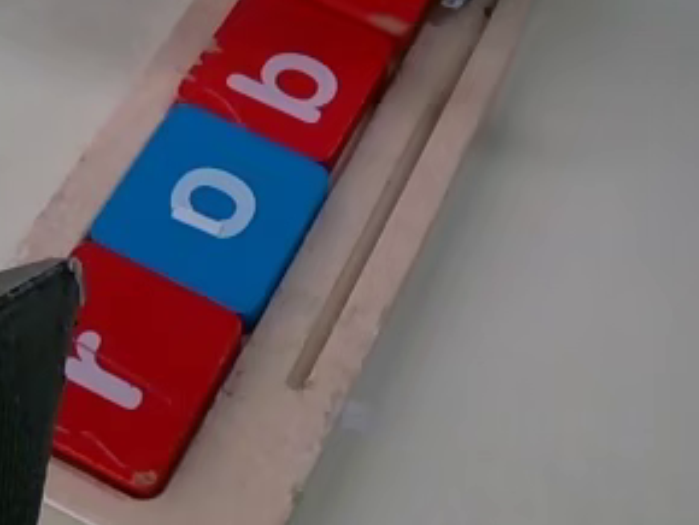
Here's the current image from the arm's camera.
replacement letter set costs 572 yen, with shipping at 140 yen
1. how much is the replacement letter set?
the replacement letter set is 572 yen.
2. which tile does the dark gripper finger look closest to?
the one with the r
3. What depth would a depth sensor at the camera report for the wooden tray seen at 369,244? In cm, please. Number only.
17
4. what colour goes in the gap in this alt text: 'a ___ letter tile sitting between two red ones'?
blue
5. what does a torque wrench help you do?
tighten bolts to a set torque
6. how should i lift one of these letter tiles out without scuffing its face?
grip it gently by the edges
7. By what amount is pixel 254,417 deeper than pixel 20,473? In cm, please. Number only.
7
